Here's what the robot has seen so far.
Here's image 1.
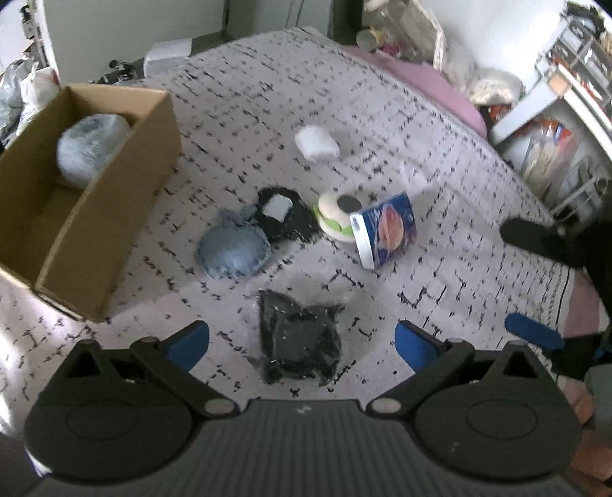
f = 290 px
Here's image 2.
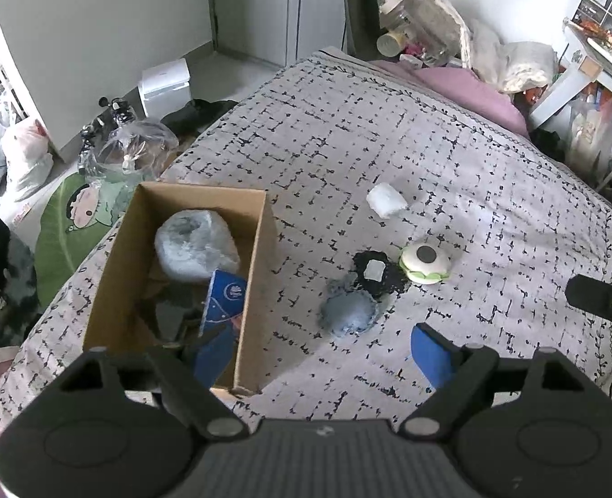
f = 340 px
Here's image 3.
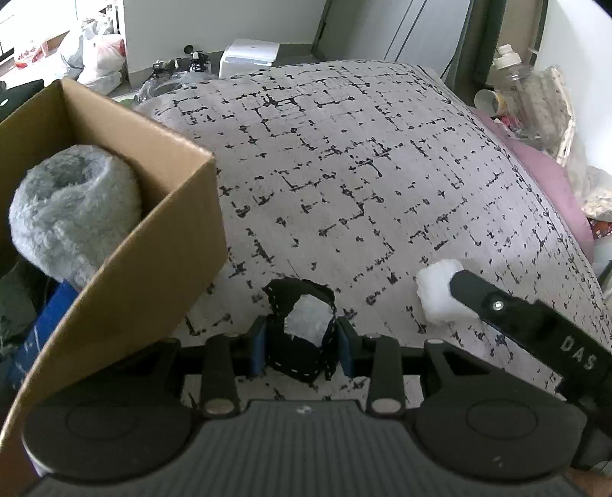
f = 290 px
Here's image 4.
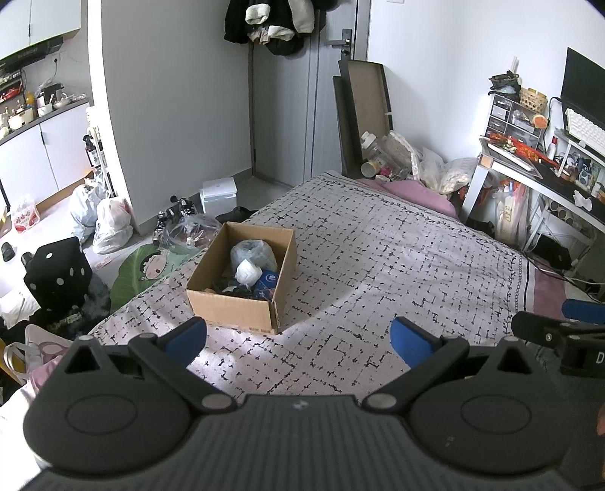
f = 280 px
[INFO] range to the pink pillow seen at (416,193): 87.5cm
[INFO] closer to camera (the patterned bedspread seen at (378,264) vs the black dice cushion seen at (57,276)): the patterned bedspread
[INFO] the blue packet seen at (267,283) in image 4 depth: 52.2cm
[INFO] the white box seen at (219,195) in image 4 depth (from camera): 148.6cm
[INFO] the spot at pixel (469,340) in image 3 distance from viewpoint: 18.5cm
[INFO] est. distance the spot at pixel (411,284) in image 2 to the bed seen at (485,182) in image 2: 23.4cm
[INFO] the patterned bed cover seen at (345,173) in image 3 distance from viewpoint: 22.9cm
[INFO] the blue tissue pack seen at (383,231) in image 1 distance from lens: 24.0cm
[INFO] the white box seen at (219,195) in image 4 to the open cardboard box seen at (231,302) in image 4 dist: 117.2cm
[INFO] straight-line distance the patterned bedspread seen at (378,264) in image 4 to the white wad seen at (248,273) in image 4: 29.6cm
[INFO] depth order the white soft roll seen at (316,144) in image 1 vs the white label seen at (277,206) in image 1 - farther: the white soft roll
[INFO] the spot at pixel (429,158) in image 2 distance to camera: 48.5cm
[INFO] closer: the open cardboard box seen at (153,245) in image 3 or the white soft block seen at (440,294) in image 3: the open cardboard box
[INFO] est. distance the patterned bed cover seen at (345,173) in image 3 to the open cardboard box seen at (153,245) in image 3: 17.8cm
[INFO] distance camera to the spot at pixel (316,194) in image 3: 21.4cm
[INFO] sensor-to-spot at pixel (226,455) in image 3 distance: 4.4cm
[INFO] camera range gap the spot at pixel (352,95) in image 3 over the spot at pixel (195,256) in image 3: 15.4cm
